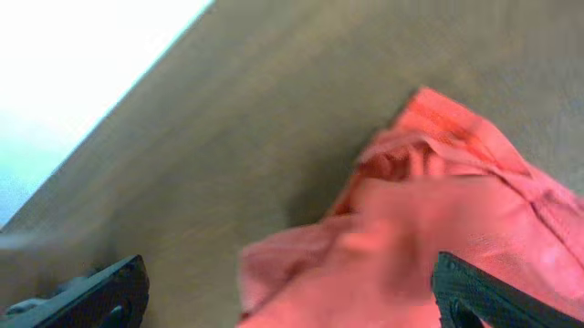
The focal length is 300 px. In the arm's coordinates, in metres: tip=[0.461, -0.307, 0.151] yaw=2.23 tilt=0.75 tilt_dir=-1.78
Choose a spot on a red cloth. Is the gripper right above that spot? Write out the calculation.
Red cloth: pixel (444, 192)
Where the gripper would land: (387, 228)
Error right in the image ≈ 0.036 m
Error up in the image ≈ 0.025 m
Image right, in the arm's axes = (cos(yaw), sin(yaw)) = (cos(2.23), sin(2.23)) = (-0.612, 0.790)
Image up, in the arm's axes = (-sin(yaw), cos(yaw)) = (-0.790, -0.612)
Move = error right * image right + error up * image up = 0.036 * (-0.612, 0.790) + 0.025 * (-0.790, -0.612) = (-0.042, 0.013) m
New position = tip + move = (0.461, -0.307) + (-0.042, 0.013) = (0.419, -0.294) m
Distance to move = sqrt((-0.042)^2 + 0.013^2) = 0.044 m
Lined up (within 0.02 m)? 0.044 >= 0.02, so no
